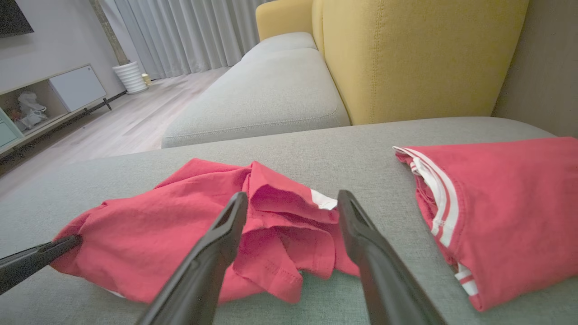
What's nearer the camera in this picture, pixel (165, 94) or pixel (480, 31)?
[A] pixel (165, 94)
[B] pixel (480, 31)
B
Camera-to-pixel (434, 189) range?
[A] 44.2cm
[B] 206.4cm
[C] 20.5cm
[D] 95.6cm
C
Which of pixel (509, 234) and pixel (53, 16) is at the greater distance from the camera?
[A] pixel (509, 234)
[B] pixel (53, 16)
B
